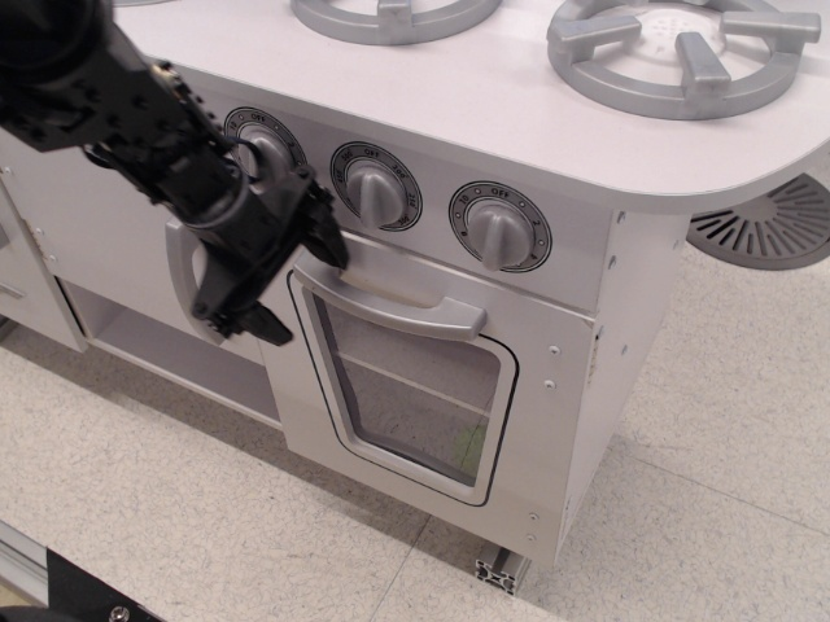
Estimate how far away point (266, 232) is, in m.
0.414
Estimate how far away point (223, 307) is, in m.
0.425
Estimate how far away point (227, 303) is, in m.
0.426
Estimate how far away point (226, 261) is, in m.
0.425
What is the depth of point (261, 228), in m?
0.410
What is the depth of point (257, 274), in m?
0.438
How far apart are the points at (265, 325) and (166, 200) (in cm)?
9.5
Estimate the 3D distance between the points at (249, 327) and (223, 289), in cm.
2.7
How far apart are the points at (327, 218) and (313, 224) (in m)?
0.009
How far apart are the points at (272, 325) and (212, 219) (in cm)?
8.6
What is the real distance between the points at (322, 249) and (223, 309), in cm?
7.5
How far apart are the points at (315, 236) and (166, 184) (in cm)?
11.3
